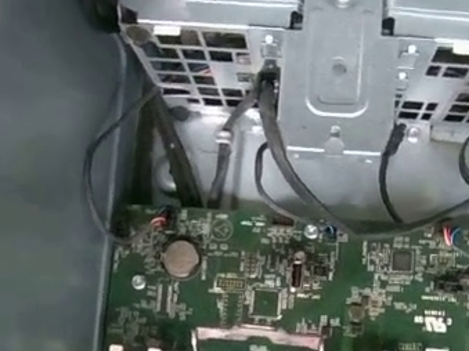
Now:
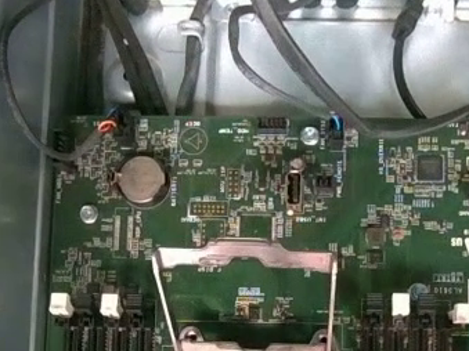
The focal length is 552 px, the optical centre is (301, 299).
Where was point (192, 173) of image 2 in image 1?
[220, 255]
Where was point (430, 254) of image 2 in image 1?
[398, 328]
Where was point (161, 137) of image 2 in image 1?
[196, 225]
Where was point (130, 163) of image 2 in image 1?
[173, 246]
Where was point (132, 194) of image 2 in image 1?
[172, 269]
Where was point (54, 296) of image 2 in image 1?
[112, 347]
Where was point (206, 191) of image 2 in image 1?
[229, 269]
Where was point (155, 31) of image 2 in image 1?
[195, 133]
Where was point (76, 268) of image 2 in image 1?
[127, 323]
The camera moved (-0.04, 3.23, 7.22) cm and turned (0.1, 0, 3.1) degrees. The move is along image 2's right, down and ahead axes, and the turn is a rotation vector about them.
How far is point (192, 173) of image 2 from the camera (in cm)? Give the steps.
Same point in image 1: (220, 255)
Lens distortion: small
Without the rotation = (220, 255) rotated by (-0.1, 0, -3.1) degrees = (218, 260)
Parallax in y = 260 - 173 = 87 px
Pixels from centre = 260 - 299 = -39 px
Depth = (focal length * move down - pixels from centre * move ahead) / parallax = (552 * 3.23 - (-39) * 7.22) / 87 = (1782.96 - (-281.58)) / 87 = 2064.54 / 87 = 23.7 cm
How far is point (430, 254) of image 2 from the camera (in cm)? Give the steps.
Same point in image 1: (398, 328)
Lens distortion: small
Without the rotation = (398, 328) rotated by (-0.1, 0, -3.1) degrees = (399, 324)
Parallax in y = 324 - 254 = 70 px
Pixels from centre = 324 - 299 = 25 px
Depth = (focal length * move down - pixels from centre * move ahead) / parallax = (552 * 3.23 - 25 * 7.22) / 70 = (1782.96 - 180.5) / 70 = 1602.46 / 70 = 22.9 cm
